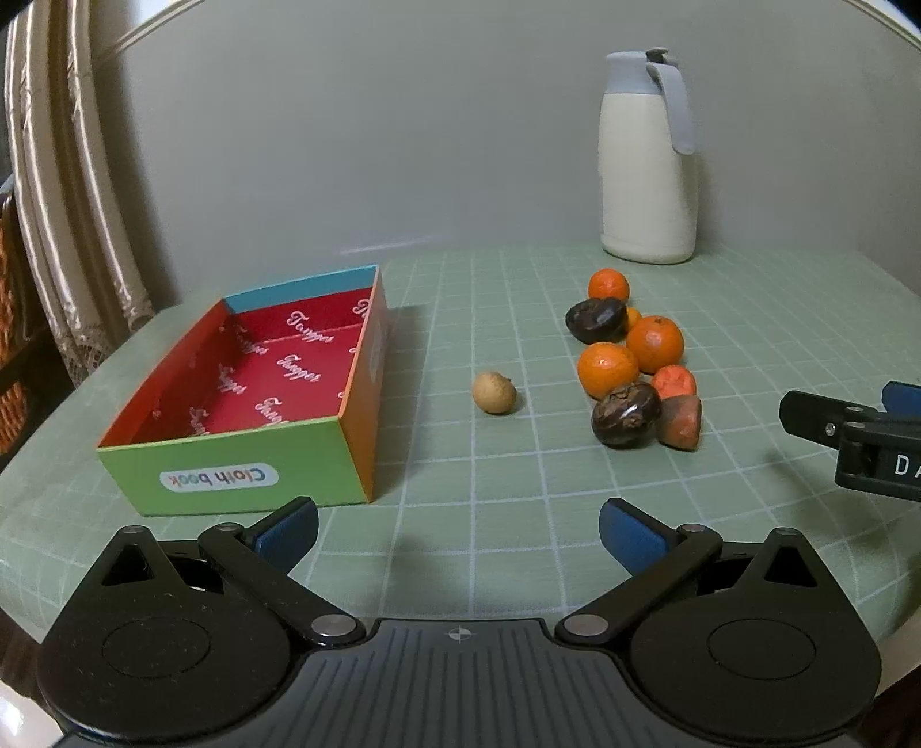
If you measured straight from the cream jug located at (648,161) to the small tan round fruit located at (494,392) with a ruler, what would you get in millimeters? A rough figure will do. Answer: 359 mm
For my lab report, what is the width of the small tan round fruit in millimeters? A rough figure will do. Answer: 30 mm
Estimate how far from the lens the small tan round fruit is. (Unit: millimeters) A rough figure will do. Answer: 267 mm
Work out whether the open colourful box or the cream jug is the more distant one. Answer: The cream jug
